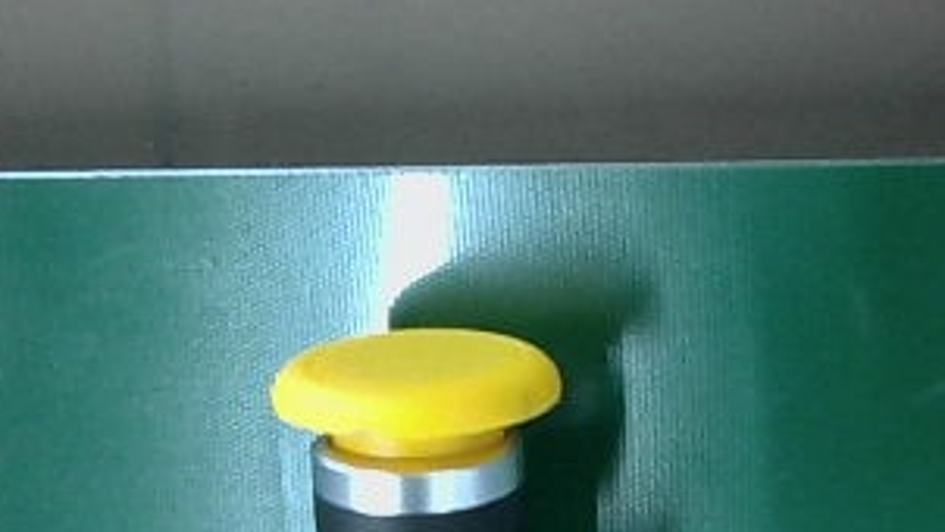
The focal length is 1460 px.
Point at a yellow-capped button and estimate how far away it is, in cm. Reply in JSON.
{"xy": [408, 392], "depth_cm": 19.2}
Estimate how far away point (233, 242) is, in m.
0.229
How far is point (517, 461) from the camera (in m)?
0.206
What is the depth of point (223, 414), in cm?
23.4
